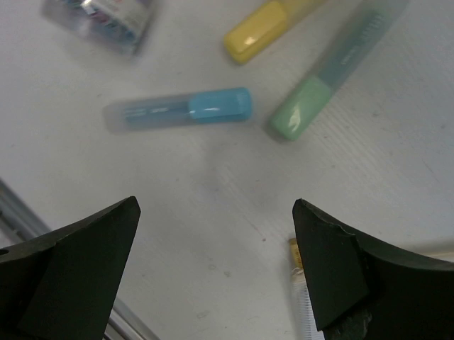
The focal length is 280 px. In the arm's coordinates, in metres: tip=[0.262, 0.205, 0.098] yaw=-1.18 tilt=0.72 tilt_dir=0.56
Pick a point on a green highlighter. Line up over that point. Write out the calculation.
Green highlighter: pixel (376, 15)
Where the gripper would land: (234, 176)
Gap right in the image ≈ 0.097 m
Gap up in the image ≈ 0.118 m
Image right, in the arm's axes = (cos(yaw), sin(yaw)) = (cos(-1.18), sin(-1.18)) = (0.381, -0.925)
Image up, in the arm's axes = (-sin(yaw), cos(yaw)) = (0.925, 0.381)
Move = gap right × image right + gap up × image up = 0.097 × (0.381, -0.925) + 0.118 × (0.925, 0.381) = (0.146, -0.045) m
Target = tip + move = (0.262, 0.205) + (0.146, -0.045) = (0.408, 0.160) m
Distance to move = √(0.146² + (-0.045)²) = 0.153 m
Lined up before the move (within 0.02 m)? 0.153 ≥ 0.02, so no
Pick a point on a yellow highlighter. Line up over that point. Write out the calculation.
Yellow highlighter: pixel (277, 17)
Where the gripper would land: (234, 176)
Gap right in the image ≈ 0.029 m
Gap up in the image ≈ 0.113 m
Image right, in the arm's axes = (cos(yaw), sin(yaw)) = (cos(-1.18), sin(-1.18)) = (0.381, -0.925)
Image up, in the arm's axes = (-sin(yaw), cos(yaw)) = (0.925, 0.381)
Move = gap right × image right + gap up × image up = 0.029 × (0.381, -0.925) + 0.113 × (0.925, 0.381) = (0.116, 0.016) m
Target = tip + move = (0.262, 0.205) + (0.116, 0.016) = (0.378, 0.221) m
Distance to move = √(0.116² + 0.016²) = 0.117 m
Lined up before the move (within 0.02 m)? 0.117 ≥ 0.02, so no
